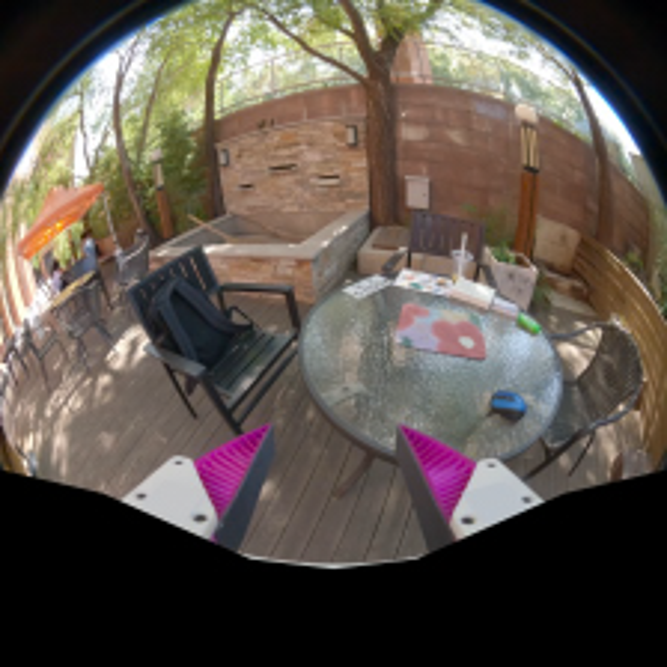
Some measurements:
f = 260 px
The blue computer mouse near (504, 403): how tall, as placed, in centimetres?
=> 2.5 centimetres
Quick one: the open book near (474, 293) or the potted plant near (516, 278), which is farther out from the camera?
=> the potted plant
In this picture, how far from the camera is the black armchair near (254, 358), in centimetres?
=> 111.2 centimetres
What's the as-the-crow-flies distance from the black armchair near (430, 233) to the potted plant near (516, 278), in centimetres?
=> 93.3 centimetres
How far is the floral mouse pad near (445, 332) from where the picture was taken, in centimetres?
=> 69.4 centimetres
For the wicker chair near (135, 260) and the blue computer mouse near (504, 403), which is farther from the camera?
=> the wicker chair
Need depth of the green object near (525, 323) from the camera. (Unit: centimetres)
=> 68.7 centimetres
